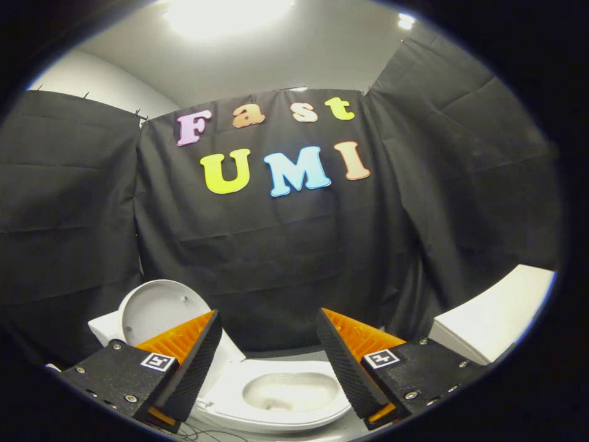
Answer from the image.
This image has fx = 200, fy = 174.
The camera sees the point at (x=242, y=257) at a depth of 1060 mm.
Along the camera's viewing axis, the black cloth wall @ (x=266, y=258) is 1066 mm out.
The black cloth wall @ (x=266, y=258) and the point at (x=300, y=248) are 192 mm apart.
Seen from the camera, of the point at (x=300, y=248) and the point at (x=313, y=93) the further one is the point at (x=313, y=93).
Along the camera's viewing axis, the point at (x=300, y=123) is 1236 mm out.
The camera depth at the point at (x=400, y=107) is 938 mm.
Between the point at (x=242, y=257) and the point at (x=300, y=123), the distance is 1066 mm.
The point at (x=142, y=197) lies at roughly 1021 mm from the camera.
